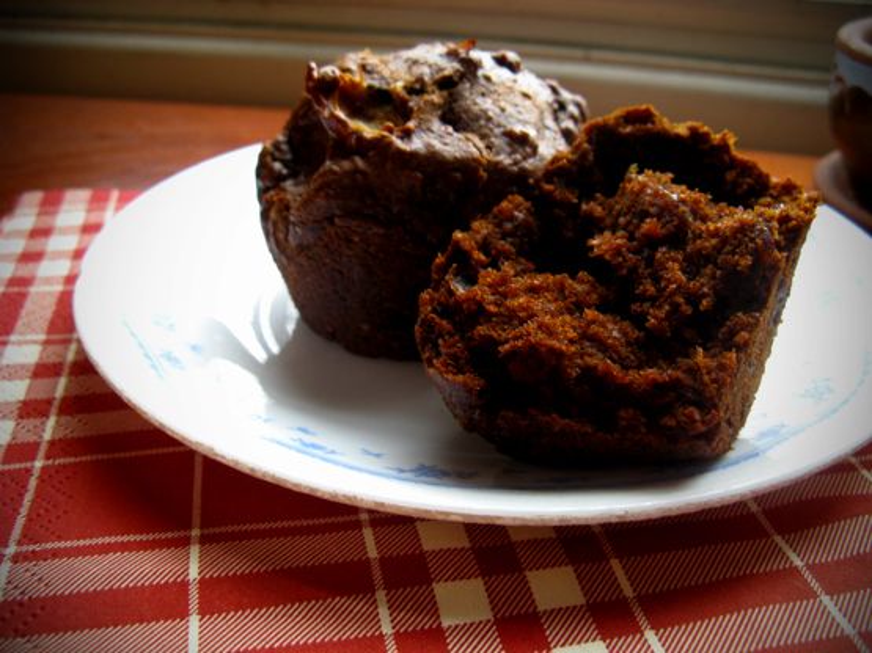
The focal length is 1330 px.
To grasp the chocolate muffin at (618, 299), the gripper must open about 72 mm.
